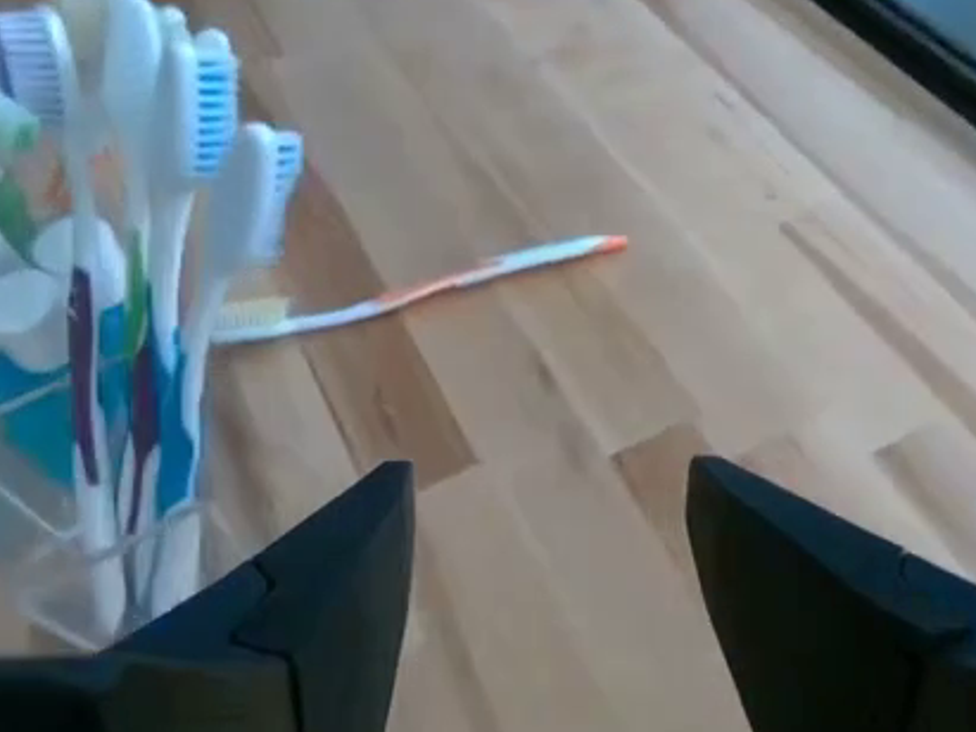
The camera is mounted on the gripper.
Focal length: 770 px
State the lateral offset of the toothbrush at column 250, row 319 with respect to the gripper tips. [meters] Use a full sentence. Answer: The TCP must translate sideways to align with the toothbrush at column 250, row 319, by 0.113 meters left.
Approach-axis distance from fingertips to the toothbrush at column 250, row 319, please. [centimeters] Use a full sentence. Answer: The gripper's remaining advance to be level with the toothbrush at column 250, row 319 is 21.3 centimeters.
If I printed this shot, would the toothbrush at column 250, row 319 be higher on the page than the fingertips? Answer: Yes.
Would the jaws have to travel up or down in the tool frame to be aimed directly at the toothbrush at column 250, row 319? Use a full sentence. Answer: To aim directly at the toothbrush at column 250, row 319, the end effector must shift, in its own frame, down.
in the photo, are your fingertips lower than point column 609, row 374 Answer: Yes.
